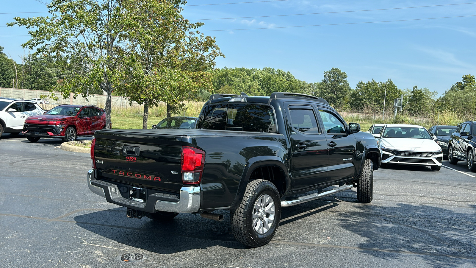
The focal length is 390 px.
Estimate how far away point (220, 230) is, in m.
5.789
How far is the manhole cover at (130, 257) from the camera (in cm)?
452.7
